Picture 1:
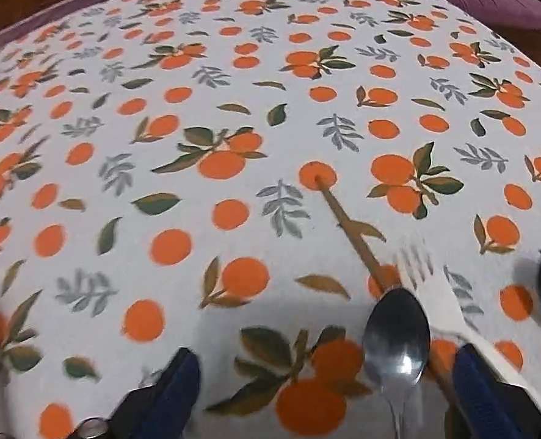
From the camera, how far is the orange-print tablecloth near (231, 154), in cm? Close to 22.0 cm.
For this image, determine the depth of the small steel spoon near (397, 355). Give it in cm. 13.9 cm, roughly.
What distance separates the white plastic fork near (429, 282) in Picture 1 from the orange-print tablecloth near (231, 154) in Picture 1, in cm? They're about 13.2 cm apart.
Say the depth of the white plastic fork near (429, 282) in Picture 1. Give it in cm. 16.5 cm or so.
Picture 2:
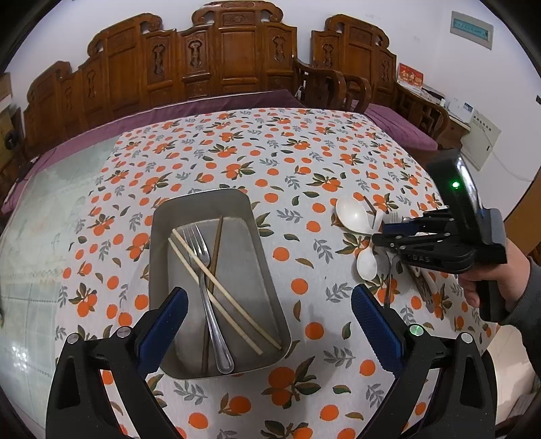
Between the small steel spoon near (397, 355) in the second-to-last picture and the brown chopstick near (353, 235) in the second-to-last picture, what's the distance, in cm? It's about 6.6 cm.
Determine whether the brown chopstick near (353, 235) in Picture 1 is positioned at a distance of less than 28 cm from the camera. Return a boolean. True
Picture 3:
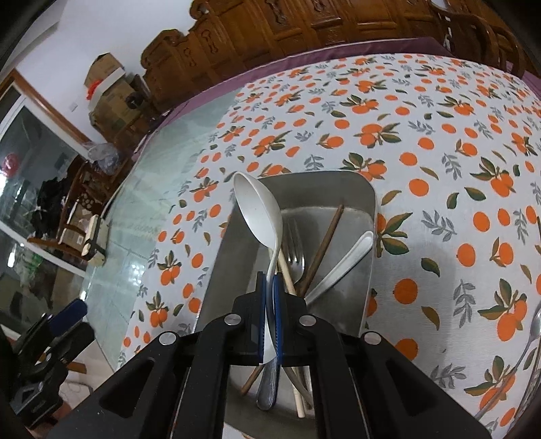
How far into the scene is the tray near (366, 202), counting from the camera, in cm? 16.0 cm from the camera.
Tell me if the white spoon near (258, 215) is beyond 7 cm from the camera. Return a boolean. True
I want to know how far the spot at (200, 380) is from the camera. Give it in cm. Approximately 4.8 cm.
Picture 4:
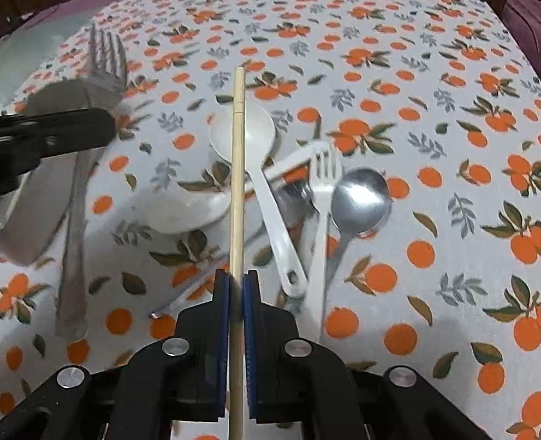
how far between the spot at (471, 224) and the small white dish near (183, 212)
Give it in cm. That's roughly 22.3 cm.
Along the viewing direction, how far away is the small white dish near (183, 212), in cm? Looks like 25.8 cm.
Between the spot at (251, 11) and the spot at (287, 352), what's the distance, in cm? approx 52.7 cm
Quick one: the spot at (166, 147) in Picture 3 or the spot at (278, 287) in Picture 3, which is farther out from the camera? I'd go with the spot at (166, 147) in Picture 3.
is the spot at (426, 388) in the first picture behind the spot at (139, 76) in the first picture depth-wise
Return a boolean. False
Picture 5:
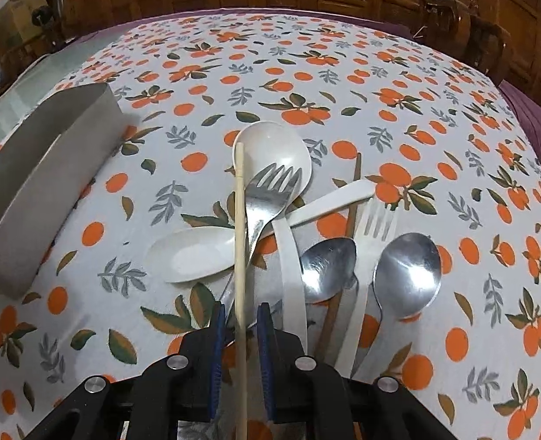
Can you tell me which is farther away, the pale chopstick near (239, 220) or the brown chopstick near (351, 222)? the brown chopstick
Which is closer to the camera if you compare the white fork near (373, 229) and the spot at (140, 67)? The white fork near (373, 229) is the nearer one.
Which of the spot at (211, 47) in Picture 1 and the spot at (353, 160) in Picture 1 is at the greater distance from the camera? The spot at (211, 47) in Picture 1 is more distant.
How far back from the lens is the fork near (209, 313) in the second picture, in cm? The fork near (209, 313) in the second picture sits about 20.8 cm away.
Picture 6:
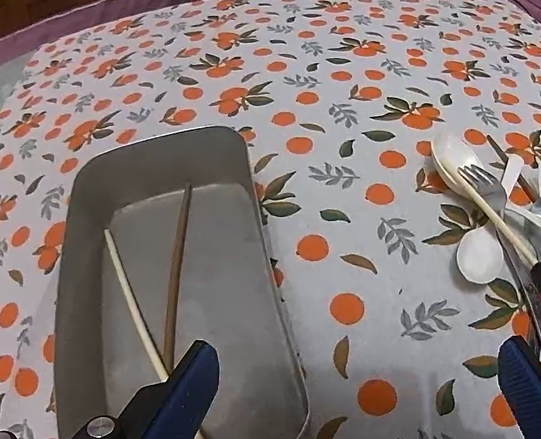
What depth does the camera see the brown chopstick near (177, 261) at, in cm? Approximately 26.5 cm.
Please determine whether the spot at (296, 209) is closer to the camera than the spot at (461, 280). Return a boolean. False
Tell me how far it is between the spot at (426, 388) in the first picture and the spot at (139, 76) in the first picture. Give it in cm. Best guess: 30.0 cm.
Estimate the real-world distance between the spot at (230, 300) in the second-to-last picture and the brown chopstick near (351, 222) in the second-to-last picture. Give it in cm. Approximately 8.9 cm.
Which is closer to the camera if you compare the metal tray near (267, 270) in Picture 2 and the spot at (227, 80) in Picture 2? Should be the metal tray near (267, 270) in Picture 2.
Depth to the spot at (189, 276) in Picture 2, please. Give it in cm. About 23.9 cm from the camera.
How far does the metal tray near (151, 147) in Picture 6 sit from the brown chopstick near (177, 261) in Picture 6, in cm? Somewhere around 8.1 cm.
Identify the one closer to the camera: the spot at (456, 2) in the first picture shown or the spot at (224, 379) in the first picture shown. I'd say the spot at (224, 379) in the first picture shown.
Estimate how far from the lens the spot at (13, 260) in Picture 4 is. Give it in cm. Its depth is about 23.6 cm.
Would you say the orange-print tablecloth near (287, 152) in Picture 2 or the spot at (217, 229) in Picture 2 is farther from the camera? I think the orange-print tablecloth near (287, 152) in Picture 2.
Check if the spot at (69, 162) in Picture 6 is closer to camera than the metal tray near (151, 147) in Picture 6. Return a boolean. False
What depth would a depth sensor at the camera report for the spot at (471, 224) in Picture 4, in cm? About 22.2 cm.
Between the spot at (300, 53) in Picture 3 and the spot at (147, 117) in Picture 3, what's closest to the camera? That's the spot at (300, 53) in Picture 3.
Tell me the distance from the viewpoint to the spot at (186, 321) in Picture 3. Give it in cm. Maybe 22.4 cm.
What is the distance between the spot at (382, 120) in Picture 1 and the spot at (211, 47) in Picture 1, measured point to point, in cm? My estimate is 17.0 cm.
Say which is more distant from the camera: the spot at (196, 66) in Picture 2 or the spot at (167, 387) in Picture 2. The spot at (196, 66) in Picture 2 is deeper.
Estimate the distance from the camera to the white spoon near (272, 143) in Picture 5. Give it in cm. I'd estimate 18.0 cm.
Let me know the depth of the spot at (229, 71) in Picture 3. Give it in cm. Looks like 104.5 cm.
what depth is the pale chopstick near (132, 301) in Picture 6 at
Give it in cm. The pale chopstick near (132, 301) in Picture 6 sits about 24.7 cm away.
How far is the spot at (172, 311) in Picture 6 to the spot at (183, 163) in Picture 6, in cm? My estimate is 10.6 cm.
